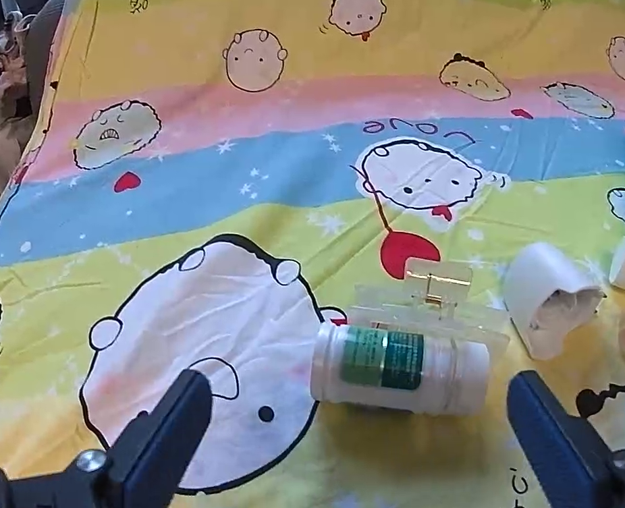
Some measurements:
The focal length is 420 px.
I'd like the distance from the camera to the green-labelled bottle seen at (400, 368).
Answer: 17.4 centimetres
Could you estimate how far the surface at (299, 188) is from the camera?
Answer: 32.1 centimetres
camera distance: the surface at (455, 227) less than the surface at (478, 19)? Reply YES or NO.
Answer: YES
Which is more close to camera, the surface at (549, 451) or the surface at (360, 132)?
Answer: The surface at (549, 451)
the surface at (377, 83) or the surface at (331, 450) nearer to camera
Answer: The surface at (331, 450)
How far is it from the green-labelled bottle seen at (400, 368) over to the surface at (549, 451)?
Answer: 9.5 centimetres
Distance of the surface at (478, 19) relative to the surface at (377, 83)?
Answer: 19.3 centimetres
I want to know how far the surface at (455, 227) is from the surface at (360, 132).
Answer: 15.1 centimetres
